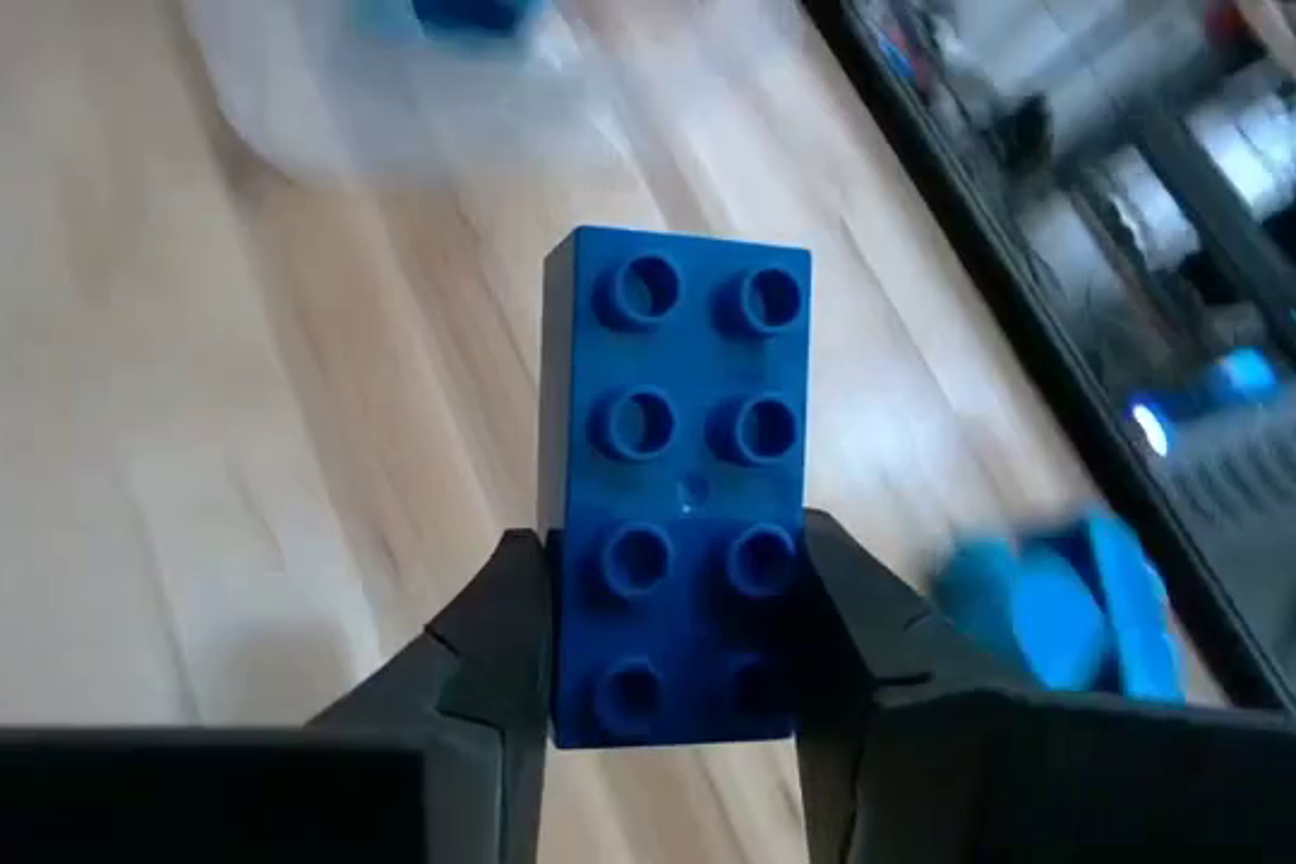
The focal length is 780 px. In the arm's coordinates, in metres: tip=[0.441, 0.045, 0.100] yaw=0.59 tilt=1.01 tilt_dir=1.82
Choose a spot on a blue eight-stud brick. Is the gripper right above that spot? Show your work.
Blue eight-stud brick: at (678, 457)
Spot straight below the gripper: (619, 569)
Error right in the image ≈ -0.005 m (measured parallel to the ground, though from here the point appears right of the landing spot)
Error up in the image ≈ 0.006 m
Image right, in the arm's axes = (cos(yaw), sin(yaw)) = (cos(0.59), sin(0.59)) = (0.831, 0.556)
Image up, in the arm's axes = (-sin(yaw), cos(yaw)) = (-0.556, 0.831)
Move = error right × image right + error up × image up = -0.005 × (0.831, 0.556) + 0.006 × (-0.556, 0.831) = (-0.007, 0.002) m
Goal = tip + move = (0.441, 0.045) + (-0.007, 0.002) = (0.434, 0.047) m
Length of the move = √((-0.007)² + 0.002²) = 0.007 m
Lined up (within 0.02 m)? 0.007 < 0.02, so yes
